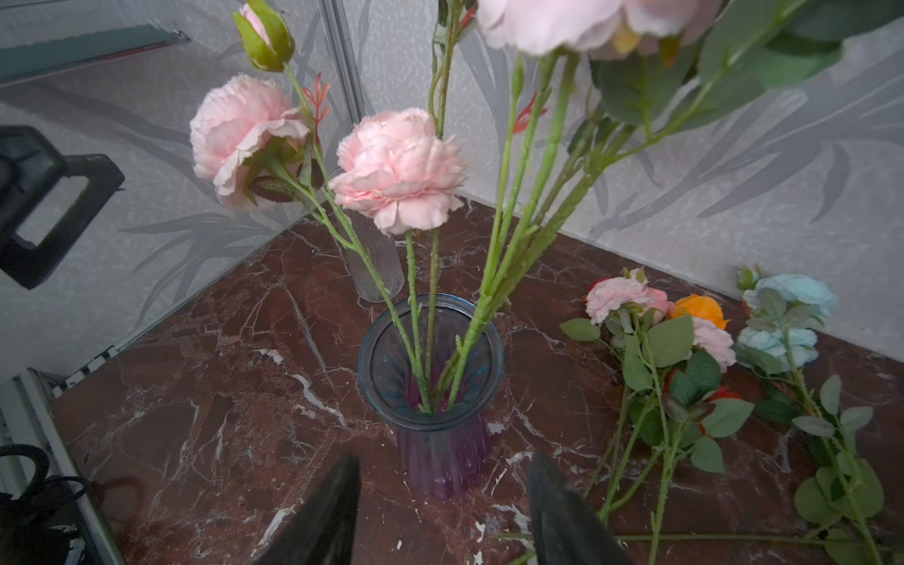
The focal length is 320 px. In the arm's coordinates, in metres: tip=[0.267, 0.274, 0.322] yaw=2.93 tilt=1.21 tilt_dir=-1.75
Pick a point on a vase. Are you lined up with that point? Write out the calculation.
Vase: at (444, 479)
Spot straight below the gripper: (463, 557)
Offset right in the picture ≈ -0.016 m
Offset up in the picture ≈ 0.054 m
Picture right, in the arm's axes = (cos(yaw), sin(yaw)) = (cos(2.93), sin(2.93)) = (-0.978, 0.210)
Picture up, in the arm's axes = (-sin(yaw), cos(yaw)) = (-0.210, -0.978)
Move = offset right × picture right + offset up × picture up = -0.016 × (-0.978, 0.210) + 0.054 × (-0.210, -0.978) = (0.004, -0.056) m
Goal = tip + move = (0.267, 0.274) + (0.004, -0.056) = (0.271, 0.218) m
Length of the move = √(0.004² + (-0.056)²) = 0.056 m
Lined up (within 0.02 m)? 0.056 ≥ 0.02, so no
